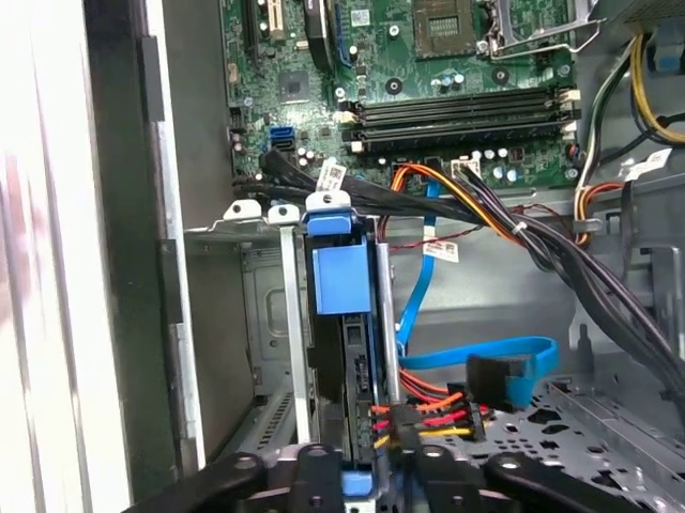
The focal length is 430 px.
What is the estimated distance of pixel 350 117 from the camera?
0.286 metres

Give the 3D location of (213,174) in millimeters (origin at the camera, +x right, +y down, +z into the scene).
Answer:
(-75, -51, 252)

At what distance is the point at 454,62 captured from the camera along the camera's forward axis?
0.984 ft

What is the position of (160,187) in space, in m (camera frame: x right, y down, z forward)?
(-0.067, -0.028, 0.159)

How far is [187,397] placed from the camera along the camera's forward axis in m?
0.162

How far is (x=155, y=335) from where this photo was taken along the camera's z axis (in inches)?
6.11

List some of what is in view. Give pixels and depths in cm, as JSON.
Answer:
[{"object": "disk", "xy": [345, 353], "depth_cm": 17.4}]

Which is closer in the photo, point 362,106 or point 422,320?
point 362,106

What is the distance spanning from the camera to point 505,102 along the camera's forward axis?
29.1cm

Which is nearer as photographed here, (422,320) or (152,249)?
(152,249)

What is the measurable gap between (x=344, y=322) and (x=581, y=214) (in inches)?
7.76

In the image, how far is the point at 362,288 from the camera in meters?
0.167

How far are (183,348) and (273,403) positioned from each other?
161 millimetres

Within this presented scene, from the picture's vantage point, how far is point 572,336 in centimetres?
26.0

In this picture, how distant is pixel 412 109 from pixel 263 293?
0.171 m

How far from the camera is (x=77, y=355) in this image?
34.2 cm

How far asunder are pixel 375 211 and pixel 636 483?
0.184 metres

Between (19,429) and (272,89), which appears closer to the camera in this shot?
(272,89)
